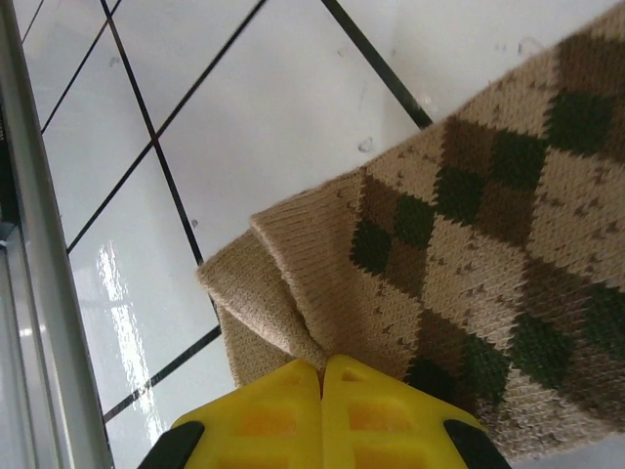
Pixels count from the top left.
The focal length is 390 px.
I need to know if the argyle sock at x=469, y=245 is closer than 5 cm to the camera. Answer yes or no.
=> no
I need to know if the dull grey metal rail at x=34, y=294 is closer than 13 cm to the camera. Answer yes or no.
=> no
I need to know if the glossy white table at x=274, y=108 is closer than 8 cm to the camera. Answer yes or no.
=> no
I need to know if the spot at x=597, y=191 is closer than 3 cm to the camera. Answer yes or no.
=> no
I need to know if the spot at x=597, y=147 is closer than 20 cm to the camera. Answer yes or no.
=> yes
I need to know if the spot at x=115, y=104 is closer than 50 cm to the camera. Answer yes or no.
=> yes
